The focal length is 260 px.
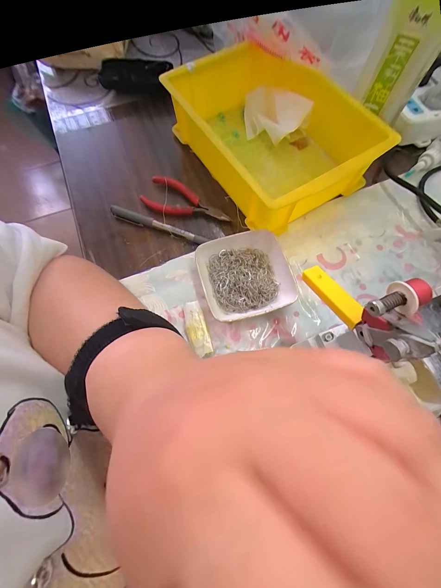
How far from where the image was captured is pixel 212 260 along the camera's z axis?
30.4cm

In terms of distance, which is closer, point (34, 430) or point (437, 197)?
point (34, 430)

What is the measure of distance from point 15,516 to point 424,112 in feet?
1.774

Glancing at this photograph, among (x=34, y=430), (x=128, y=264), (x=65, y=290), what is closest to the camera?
(x=34, y=430)

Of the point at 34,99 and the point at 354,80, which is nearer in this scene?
the point at 354,80

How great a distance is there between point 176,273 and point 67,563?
0.241 meters

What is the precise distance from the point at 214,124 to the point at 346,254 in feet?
0.887

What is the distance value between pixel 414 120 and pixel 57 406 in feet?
1.609

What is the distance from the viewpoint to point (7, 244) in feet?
0.649

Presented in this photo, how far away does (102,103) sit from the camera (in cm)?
43.5

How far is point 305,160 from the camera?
0.363 meters

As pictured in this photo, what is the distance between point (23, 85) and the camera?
945 mm

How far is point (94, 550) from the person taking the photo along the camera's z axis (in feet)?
0.473

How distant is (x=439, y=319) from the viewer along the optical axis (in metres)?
0.162

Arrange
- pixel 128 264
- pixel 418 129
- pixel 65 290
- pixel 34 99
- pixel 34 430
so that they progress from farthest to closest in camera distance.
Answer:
1. pixel 34 99
2. pixel 418 129
3. pixel 128 264
4. pixel 65 290
5. pixel 34 430

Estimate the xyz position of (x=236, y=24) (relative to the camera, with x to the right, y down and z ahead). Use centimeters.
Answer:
(2.0, -34.0, 33.1)

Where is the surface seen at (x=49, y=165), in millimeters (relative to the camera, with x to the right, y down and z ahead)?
(-816, -612, 1256)

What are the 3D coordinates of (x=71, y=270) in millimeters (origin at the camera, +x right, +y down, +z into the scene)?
(-125, -20, 221)

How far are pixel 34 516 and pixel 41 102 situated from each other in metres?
1.208

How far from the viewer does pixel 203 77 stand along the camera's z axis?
32.9 cm

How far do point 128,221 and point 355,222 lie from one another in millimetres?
288

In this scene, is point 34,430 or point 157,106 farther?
point 157,106

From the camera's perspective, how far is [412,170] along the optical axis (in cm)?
34.9
